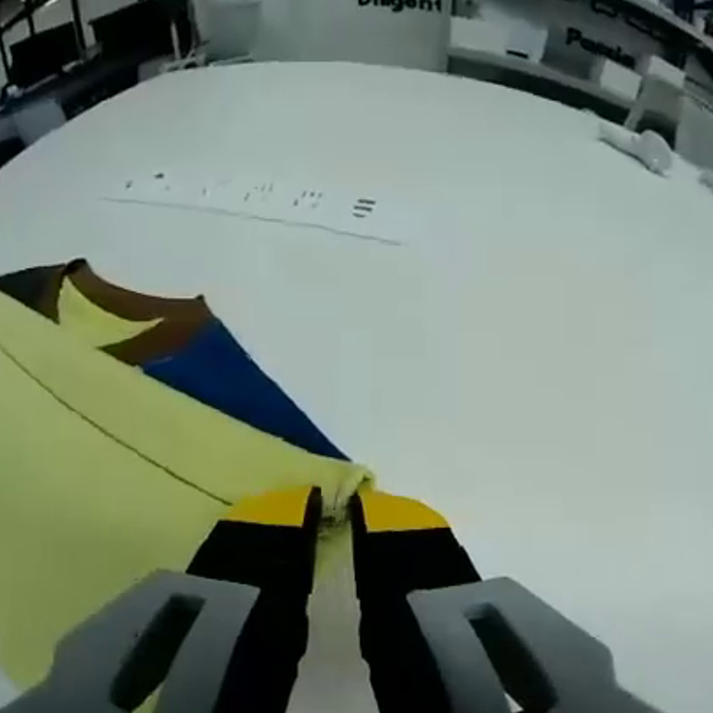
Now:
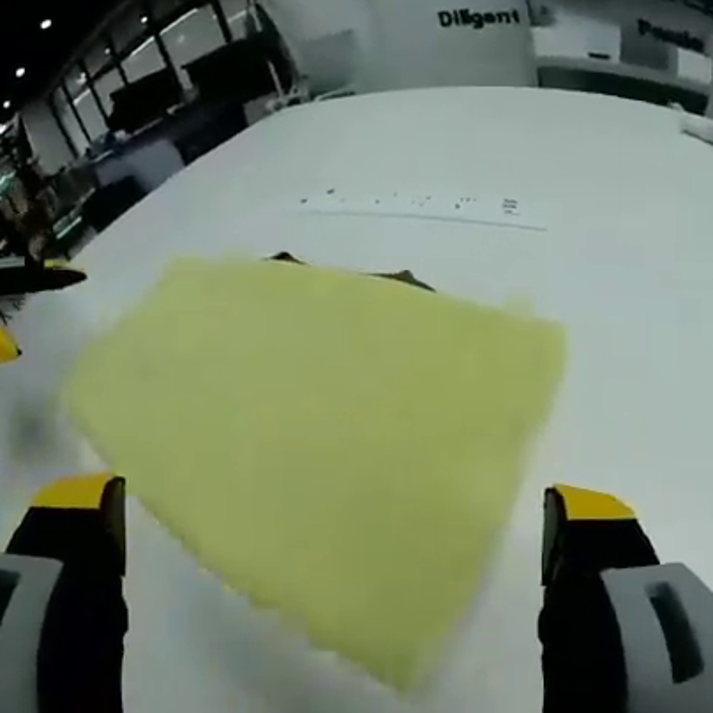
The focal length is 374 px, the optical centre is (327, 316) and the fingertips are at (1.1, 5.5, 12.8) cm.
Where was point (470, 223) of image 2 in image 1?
[306, 227]
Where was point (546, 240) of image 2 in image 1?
[401, 250]
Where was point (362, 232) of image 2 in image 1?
[171, 232]
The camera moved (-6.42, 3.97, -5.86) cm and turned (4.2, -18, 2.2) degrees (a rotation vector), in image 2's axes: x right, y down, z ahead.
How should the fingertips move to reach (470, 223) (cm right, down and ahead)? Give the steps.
In image 1: (306, 227)
Lens distortion: too large to triangulate
Depth ≈ 30.5 cm
Right of the camera ≈ 12.6 cm
Down from the camera ≈ -8.2 cm
Offset = (right, down, depth) − fingertips = (12.6, -8.2, 30.5) − (1.1, 5.5, 12.8) = (11.5, -13.7, 17.7) cm
If I closed now, would that point be between the fingertips? no
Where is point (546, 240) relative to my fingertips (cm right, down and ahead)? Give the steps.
In image 1: (401, 250)
Lens distortion: too large to triangulate
Depth ≈ 26.1 cm
Right of the camera ≈ 17.7 cm
Down from the camera ≈ -6.2 cm
Offset = (right, down, depth) − fingertips = (17.7, -6.2, 26.1) − (1.1, 5.5, 12.8) = (16.6, -11.7, 13.3) cm
If I closed now, would that point be between the fingertips? no
